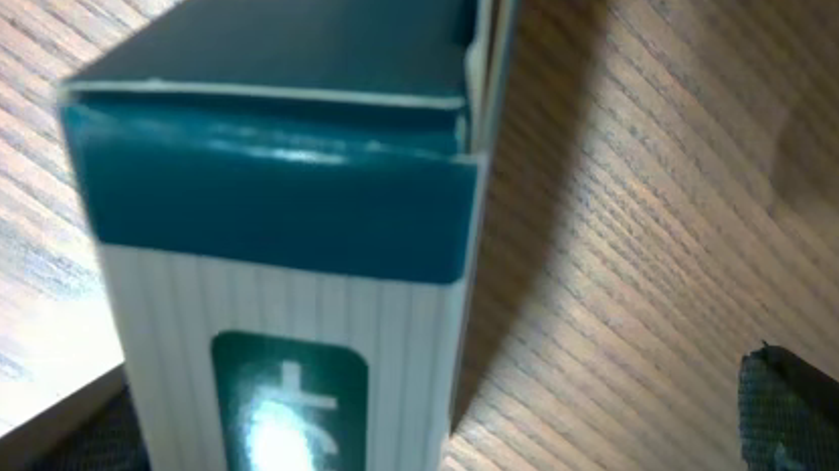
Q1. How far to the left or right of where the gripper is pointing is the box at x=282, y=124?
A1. 0.8 centimeters left.

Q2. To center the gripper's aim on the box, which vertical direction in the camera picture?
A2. Up.

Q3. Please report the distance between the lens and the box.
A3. Around 3.0 centimeters.

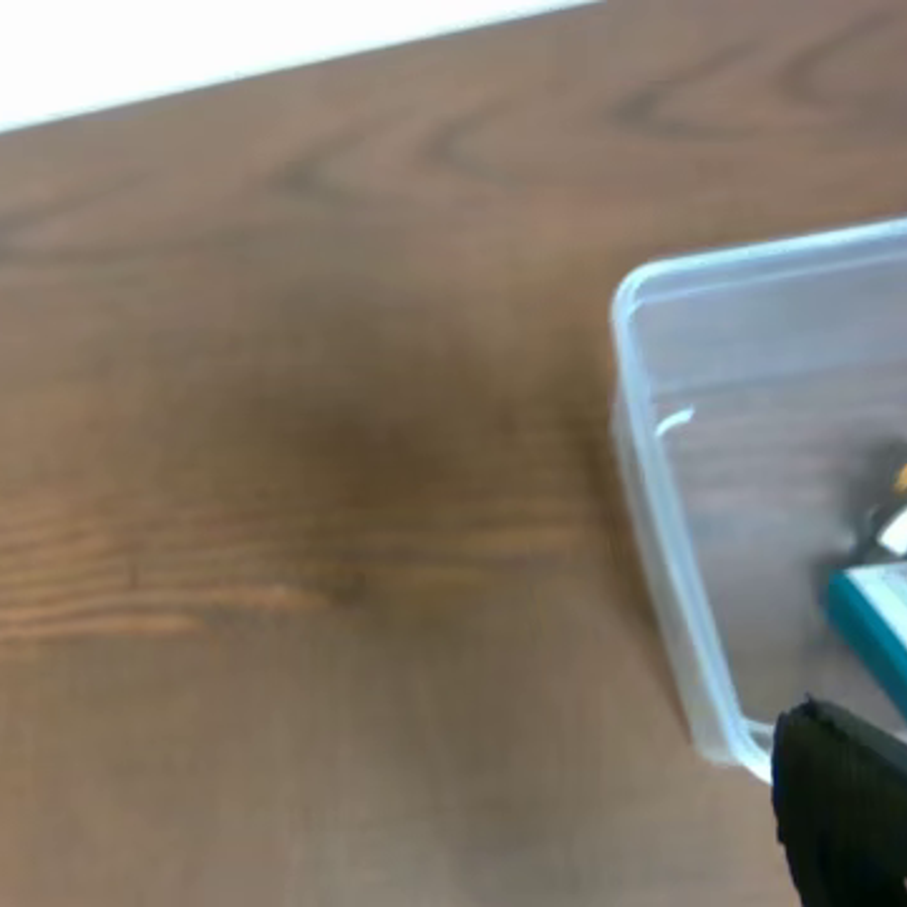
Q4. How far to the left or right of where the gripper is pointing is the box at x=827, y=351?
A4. 21.5 centimeters right.

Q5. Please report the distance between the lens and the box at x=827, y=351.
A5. Around 38.4 centimeters.

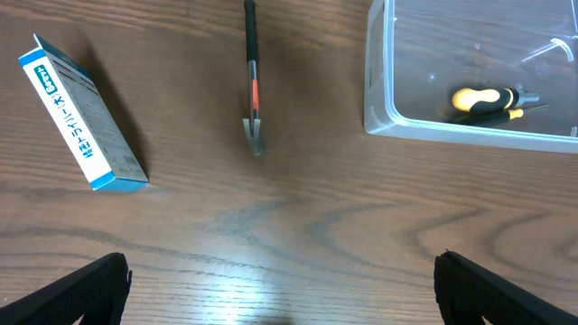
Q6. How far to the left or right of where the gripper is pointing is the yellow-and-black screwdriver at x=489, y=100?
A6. 23.4 centimeters right.

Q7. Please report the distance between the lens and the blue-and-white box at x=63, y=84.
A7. Around 25.2 centimeters.

